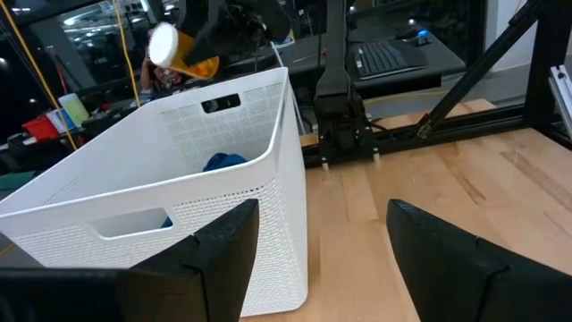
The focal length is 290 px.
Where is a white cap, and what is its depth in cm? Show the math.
Pixel: (164, 43)
Edges: (156, 65), (170, 24)
Size in pixels = √((170 − 156)² + (65 − 24)²) = 43 px
Physical size ≈ 4.7 cm
Depth = focal length × physical size / size in pixels = 290 × 4.7 / 43 = 31.7 cm
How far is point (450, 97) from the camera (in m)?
0.535
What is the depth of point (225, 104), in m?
0.579
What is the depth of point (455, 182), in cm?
47.2
